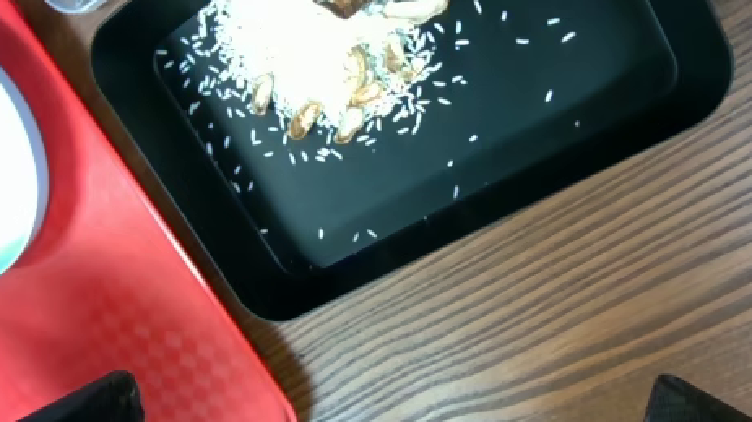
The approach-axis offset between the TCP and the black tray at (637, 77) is 19.0 cm.
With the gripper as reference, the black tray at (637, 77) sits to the right.
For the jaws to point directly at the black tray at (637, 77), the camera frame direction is up.
